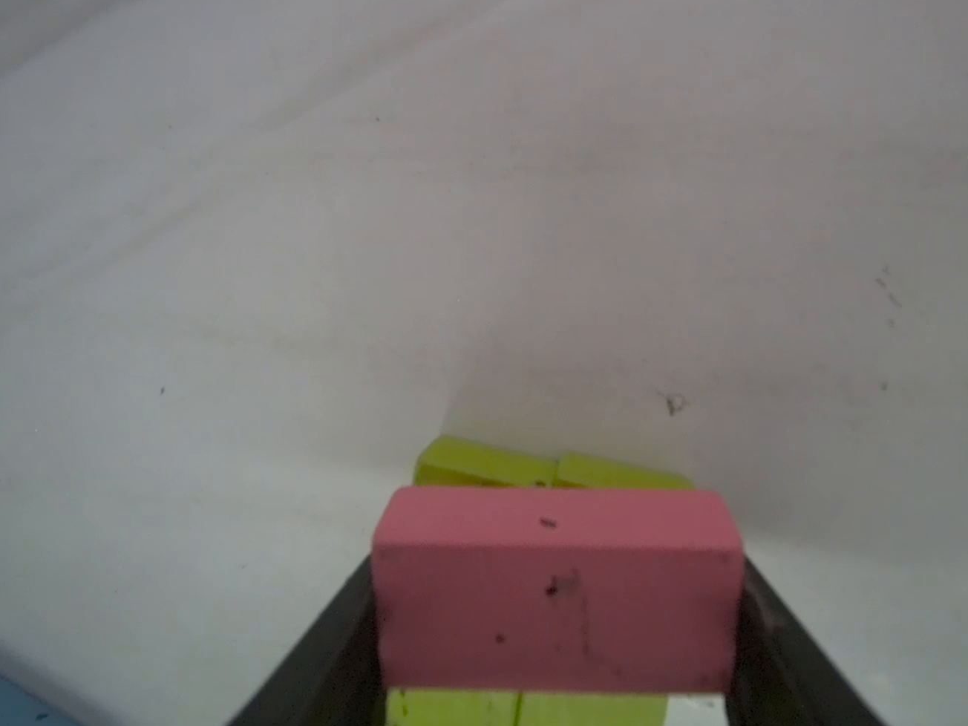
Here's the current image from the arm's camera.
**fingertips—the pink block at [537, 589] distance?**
Something like 1.6 centimetres.

